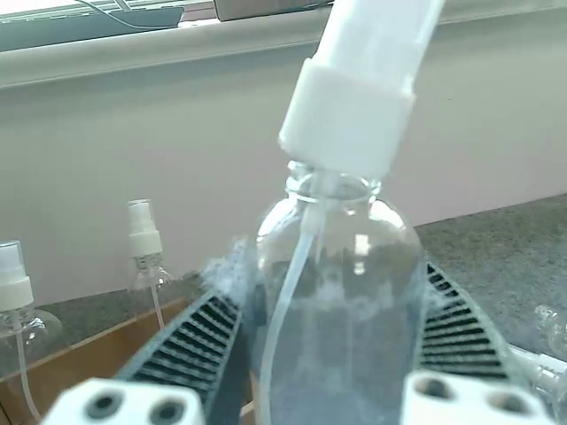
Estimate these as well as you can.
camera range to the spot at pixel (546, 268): 386 millimetres.
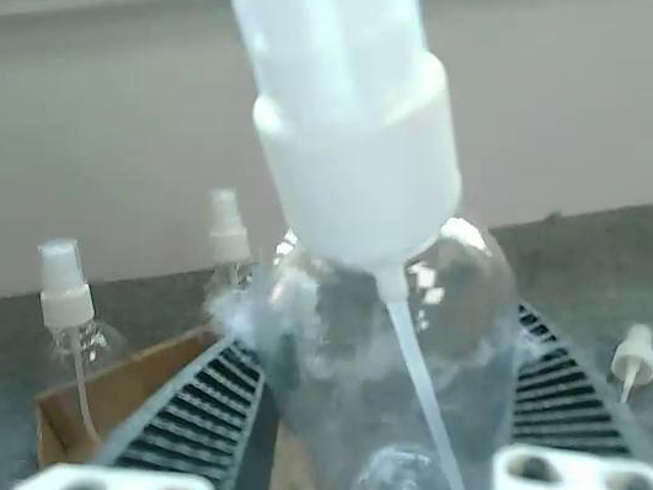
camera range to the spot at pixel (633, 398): 326 millimetres.
